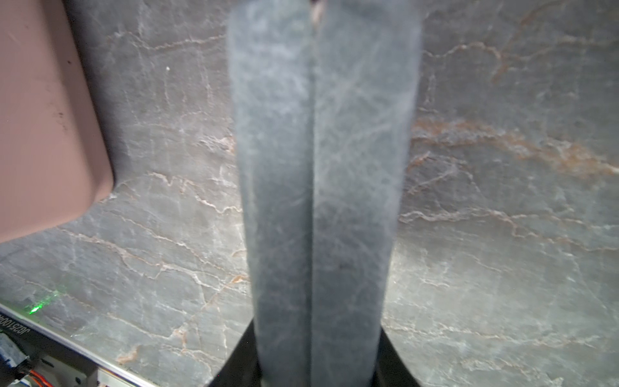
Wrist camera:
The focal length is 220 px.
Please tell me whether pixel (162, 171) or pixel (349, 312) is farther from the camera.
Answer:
Between pixel (162, 171) and pixel (349, 312), the object deeper in the scene is pixel (162, 171).
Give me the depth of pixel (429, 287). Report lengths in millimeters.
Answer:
The distance between the lens and pixel (429, 287) is 117 millimetres.
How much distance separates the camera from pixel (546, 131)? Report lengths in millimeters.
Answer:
In this image, the depth of pixel (546, 131) is roughly 87 millimetres.
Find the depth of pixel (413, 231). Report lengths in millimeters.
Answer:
The depth of pixel (413, 231) is 109 millimetres.
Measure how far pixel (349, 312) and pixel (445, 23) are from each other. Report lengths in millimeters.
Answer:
In the real scene, pixel (349, 312) and pixel (445, 23) are separated by 100 millimetres, point to point.
